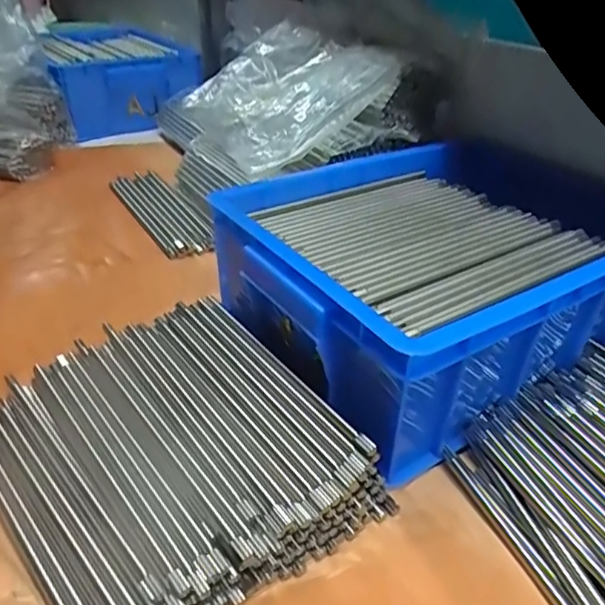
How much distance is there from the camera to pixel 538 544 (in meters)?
0.34

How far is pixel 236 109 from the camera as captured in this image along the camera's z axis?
2.248 feet

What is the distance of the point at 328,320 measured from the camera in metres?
0.37

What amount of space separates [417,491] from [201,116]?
1.765 feet

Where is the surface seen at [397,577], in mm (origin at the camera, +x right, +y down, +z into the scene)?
(55, 159, 321)

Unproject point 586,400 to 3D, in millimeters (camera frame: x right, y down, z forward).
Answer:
(209, 72, 409)

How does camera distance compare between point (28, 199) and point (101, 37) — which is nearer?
point (28, 199)

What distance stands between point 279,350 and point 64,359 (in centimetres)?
17.6

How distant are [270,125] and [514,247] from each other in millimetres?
310

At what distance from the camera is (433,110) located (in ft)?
2.03

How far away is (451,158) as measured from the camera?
2.030 feet

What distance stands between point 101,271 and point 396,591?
468 millimetres

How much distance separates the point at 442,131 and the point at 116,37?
85.0 cm

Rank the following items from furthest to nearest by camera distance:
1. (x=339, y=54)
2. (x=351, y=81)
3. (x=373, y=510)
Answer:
1. (x=339, y=54)
2. (x=351, y=81)
3. (x=373, y=510)

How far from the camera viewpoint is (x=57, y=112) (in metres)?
0.90

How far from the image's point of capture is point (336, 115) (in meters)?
0.58

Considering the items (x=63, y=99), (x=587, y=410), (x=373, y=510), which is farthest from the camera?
(x=63, y=99)

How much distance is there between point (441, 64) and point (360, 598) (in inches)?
20.72

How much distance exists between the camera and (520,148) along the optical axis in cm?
64.6

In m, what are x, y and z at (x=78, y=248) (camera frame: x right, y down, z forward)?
(-0.278, -0.067, 0.691)

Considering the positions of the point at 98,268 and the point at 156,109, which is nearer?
the point at 98,268

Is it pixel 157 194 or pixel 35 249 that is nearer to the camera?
pixel 35 249

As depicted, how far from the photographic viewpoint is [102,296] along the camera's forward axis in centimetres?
61.1
